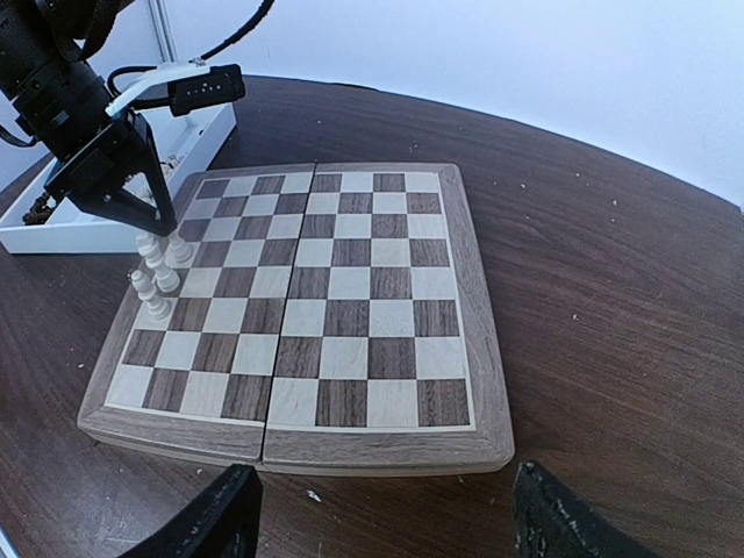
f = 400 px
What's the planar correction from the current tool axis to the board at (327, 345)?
The alignment correction needed for the board at (327, 345) in the tool frame is 3.4 cm to the left and 5.4 cm down.
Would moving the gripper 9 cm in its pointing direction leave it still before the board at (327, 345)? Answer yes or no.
yes
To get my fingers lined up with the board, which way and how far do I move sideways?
I need to move sideways to line up with the board, and the move is 3.4 cm to the left.
